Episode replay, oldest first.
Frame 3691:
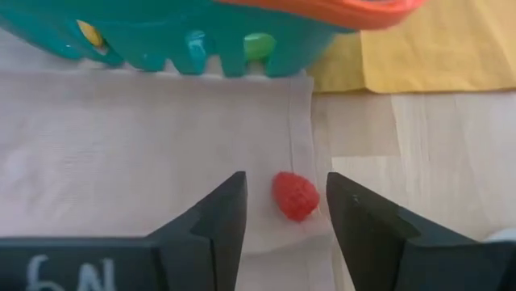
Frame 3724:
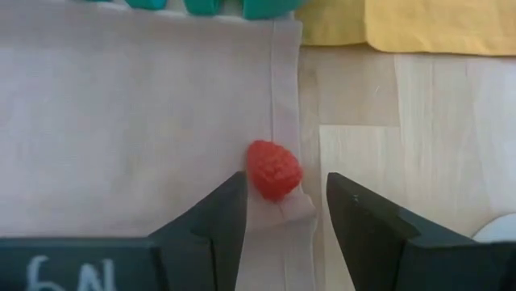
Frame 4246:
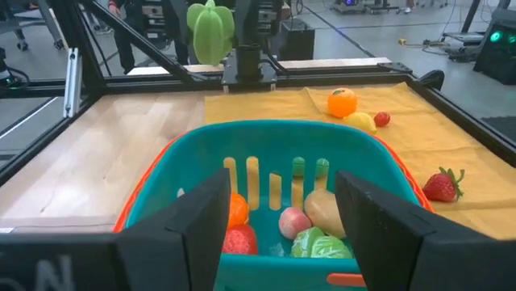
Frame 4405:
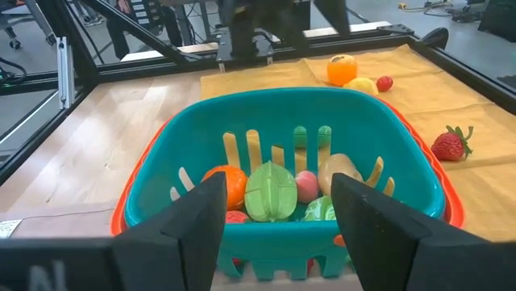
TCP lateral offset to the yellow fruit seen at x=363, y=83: right by 15cm
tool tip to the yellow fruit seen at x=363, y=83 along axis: 32cm
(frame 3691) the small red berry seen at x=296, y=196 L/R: right
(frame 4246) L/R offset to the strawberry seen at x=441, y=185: right by 21cm
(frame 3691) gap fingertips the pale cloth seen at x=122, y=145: 10cm
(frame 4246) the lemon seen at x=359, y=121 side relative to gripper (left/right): right
